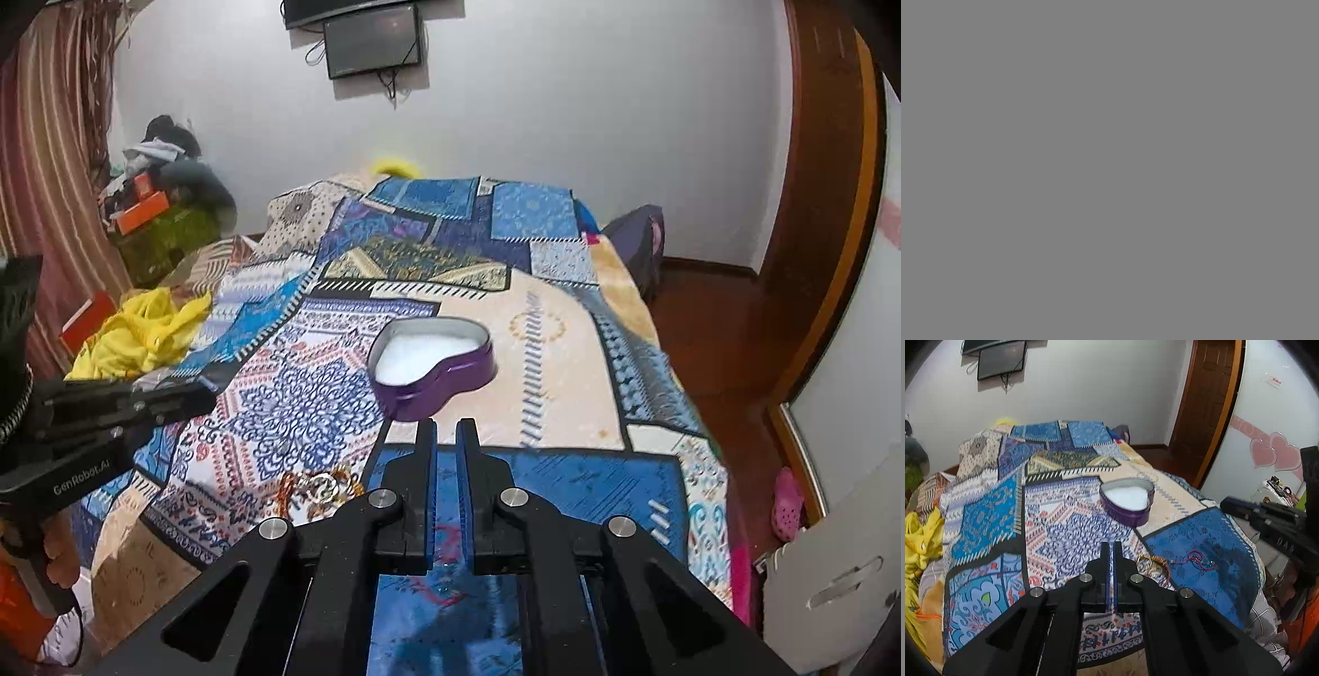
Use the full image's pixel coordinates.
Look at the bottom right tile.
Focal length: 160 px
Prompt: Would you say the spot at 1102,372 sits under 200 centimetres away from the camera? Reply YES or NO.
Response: YES

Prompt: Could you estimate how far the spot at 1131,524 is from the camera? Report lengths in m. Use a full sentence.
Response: The distance between the lens and the spot at 1131,524 is 0.250 metres.

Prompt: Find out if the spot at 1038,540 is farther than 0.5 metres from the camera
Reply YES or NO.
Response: NO

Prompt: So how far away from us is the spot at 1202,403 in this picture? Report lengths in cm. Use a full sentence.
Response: The spot at 1202,403 has a depth from the camera of 139.8 centimetres.

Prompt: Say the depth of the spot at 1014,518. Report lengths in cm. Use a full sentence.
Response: Along the camera's viewing axis, the spot at 1014,518 is 22.6 centimetres out.

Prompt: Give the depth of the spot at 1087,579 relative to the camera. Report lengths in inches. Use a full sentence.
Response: The estimated depth of the spot at 1087,579 from the camera is 3.2 inches.

